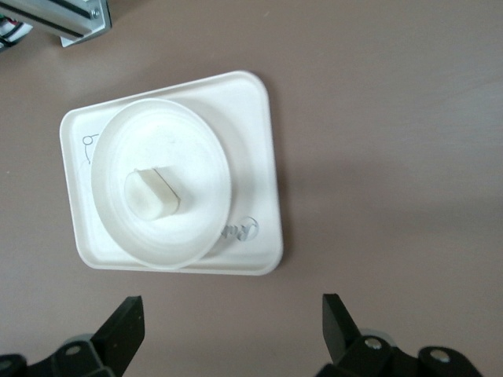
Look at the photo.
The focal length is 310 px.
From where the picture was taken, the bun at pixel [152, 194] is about 34.1 centimetres away.
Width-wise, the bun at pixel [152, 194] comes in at 6.2 centimetres.
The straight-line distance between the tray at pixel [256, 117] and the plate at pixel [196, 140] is 7.8 centimetres.
